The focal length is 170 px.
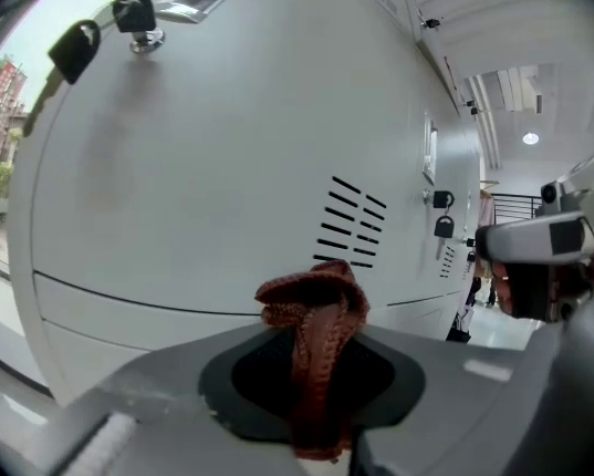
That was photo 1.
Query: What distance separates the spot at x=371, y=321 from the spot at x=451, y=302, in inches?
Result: Approximately 16.2 inches
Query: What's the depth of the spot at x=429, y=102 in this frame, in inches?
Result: Approximately 6.7 inches
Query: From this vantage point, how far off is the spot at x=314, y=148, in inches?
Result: Approximately 3.9 inches
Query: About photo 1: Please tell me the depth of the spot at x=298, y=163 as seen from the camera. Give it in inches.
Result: Approximately 3.7 inches
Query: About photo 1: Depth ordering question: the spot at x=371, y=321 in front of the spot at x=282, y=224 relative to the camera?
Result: No
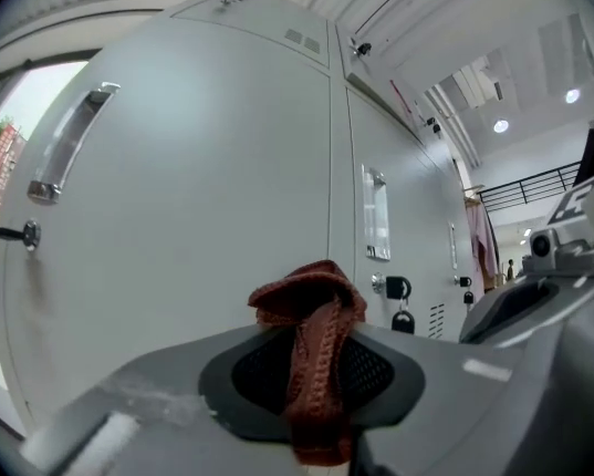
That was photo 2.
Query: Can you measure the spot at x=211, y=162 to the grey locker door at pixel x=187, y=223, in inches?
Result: Approximately 1.7 inches
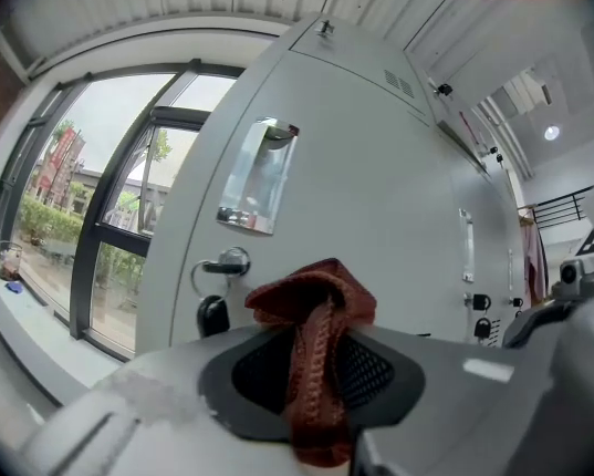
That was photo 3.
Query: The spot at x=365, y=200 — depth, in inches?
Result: Approximately 5.6 inches
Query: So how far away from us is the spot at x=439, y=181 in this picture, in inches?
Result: Approximately 7.2 inches
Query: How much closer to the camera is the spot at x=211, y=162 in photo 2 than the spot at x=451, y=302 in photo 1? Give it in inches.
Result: 9.8 inches
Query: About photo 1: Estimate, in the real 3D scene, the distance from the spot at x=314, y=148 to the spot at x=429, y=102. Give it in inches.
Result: Approximately 10.2 inches
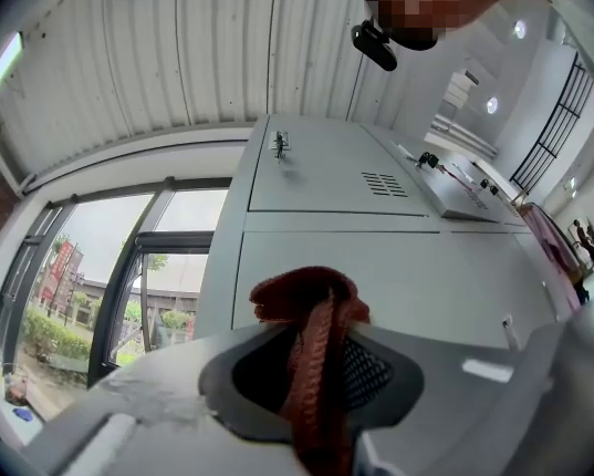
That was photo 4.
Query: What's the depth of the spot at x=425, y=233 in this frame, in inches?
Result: Approximately 7.4 inches
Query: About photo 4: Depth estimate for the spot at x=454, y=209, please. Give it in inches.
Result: Approximately 8.3 inches
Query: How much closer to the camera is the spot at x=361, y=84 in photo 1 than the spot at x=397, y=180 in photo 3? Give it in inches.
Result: 2.0 inches
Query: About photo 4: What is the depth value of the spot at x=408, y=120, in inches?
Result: Approximately 46.9 inches
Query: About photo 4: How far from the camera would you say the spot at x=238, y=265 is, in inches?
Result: Approximately 5.6 inches
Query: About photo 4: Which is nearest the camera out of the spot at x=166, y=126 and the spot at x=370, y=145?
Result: The spot at x=370, y=145
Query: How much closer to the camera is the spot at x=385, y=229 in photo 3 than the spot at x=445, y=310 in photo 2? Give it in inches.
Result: 3.4 inches
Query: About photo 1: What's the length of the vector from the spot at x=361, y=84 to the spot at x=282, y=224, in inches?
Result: Approximately 5.5 inches
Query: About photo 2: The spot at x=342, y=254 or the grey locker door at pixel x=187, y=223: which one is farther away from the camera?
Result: The spot at x=342, y=254
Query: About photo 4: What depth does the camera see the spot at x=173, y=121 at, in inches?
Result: Approximately 45.2 inches
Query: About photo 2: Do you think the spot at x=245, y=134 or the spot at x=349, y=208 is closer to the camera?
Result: The spot at x=245, y=134
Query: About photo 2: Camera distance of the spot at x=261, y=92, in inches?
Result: Approximately 5.0 inches
